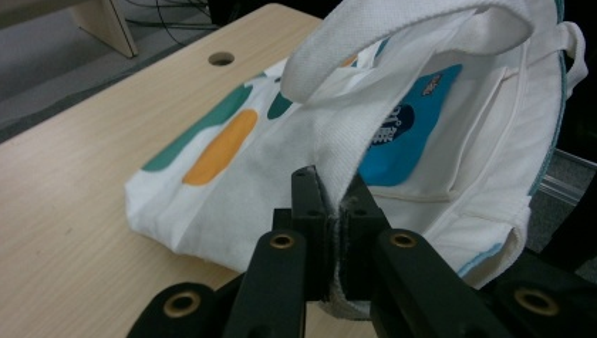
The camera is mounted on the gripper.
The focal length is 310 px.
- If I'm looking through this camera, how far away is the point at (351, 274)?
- 8.3 centimeters
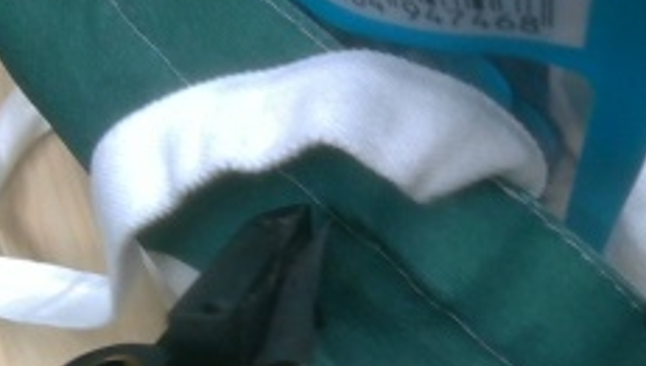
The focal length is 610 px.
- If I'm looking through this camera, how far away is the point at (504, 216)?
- 13.5 centimeters
